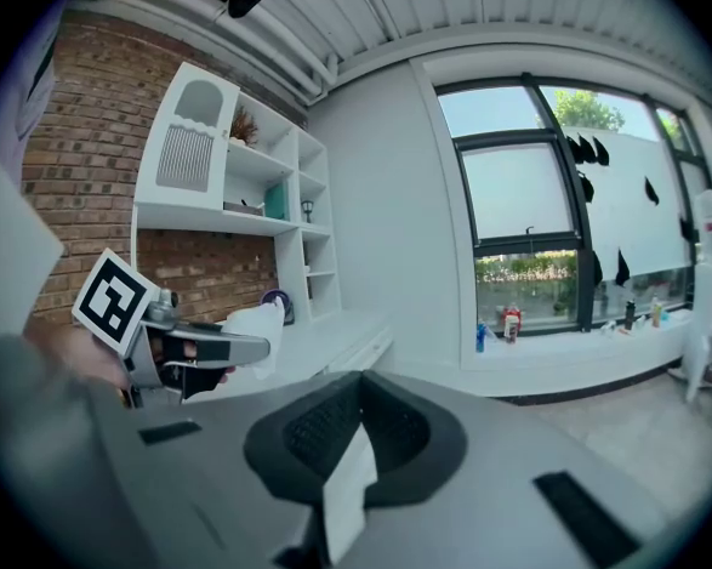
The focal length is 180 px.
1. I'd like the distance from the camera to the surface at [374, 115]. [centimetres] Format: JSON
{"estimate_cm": 103.1}
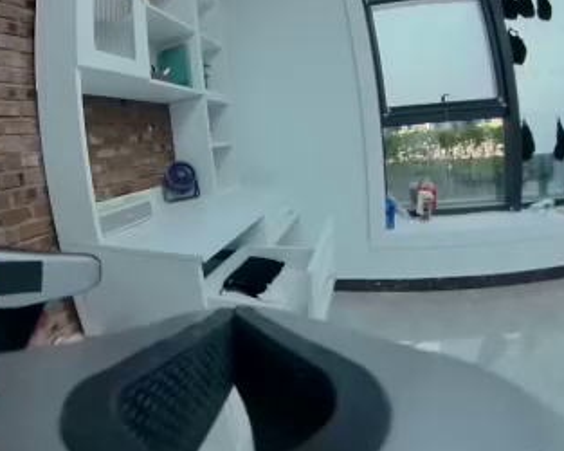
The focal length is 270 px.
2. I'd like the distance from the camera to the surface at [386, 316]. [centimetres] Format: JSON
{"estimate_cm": 151.2}
